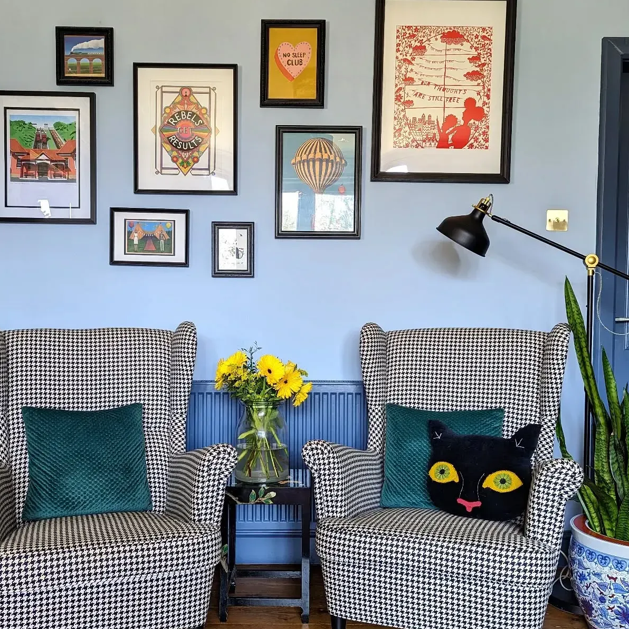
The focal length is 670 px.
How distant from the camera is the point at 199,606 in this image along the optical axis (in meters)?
1.85

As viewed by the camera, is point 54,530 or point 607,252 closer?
point 54,530

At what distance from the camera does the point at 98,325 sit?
2725mm

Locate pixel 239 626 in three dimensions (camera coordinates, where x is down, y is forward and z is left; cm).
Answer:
(102, 215, 24)

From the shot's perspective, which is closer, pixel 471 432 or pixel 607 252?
pixel 471 432

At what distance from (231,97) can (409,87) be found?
28.2 inches

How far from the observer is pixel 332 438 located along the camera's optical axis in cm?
271

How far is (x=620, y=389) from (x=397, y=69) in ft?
5.30

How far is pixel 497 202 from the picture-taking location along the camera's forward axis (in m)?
2.78

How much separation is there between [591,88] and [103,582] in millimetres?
2554

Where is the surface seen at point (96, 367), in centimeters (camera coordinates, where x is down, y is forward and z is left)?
(18, 224, 74)

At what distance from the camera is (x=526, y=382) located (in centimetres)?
228

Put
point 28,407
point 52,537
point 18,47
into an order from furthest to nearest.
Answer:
point 18,47
point 28,407
point 52,537

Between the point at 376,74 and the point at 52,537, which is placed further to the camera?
the point at 376,74

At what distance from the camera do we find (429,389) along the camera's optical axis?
2.36 metres

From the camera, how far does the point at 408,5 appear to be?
2725 millimetres

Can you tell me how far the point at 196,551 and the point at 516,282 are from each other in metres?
1.70

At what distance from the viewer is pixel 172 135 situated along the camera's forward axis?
106 inches

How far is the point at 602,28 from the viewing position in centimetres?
277

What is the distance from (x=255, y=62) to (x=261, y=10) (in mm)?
202

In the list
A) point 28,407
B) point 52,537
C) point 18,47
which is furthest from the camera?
point 18,47

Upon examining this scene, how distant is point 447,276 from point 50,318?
1639 millimetres

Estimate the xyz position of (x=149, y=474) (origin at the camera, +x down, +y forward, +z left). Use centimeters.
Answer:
(53, 221, 55)
